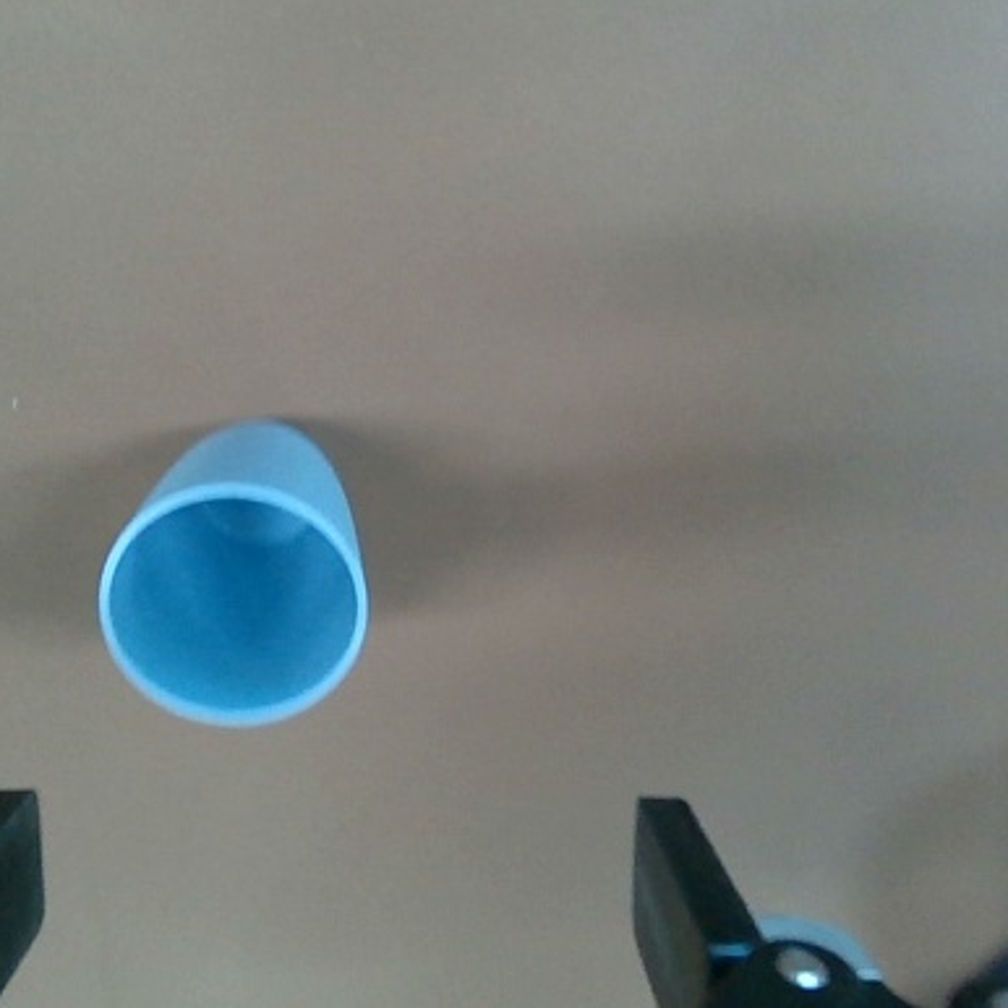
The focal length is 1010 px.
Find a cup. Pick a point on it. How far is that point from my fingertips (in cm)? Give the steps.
Where the fingertips would meet: pixel (347, 821), depth ~ 16.4 cm
Cup: pixel (236, 581), depth ~ 38.0 cm
Forward = object depth - fingertip depth = 38.0 - 16.4 = 21.6 cm
Right of the fingertips ~ -5.6 cm
Down from the fingertips ~ -1.2 cm
Straight-line distance = sqrt(forward**2 + right**2 + down**2) = sqrt(21.6**2 + (-5.6)**2 + (-1.2)**2) = 22.3 cm
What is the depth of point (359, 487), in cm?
39.9
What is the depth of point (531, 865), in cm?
46.5
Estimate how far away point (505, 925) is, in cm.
47.6
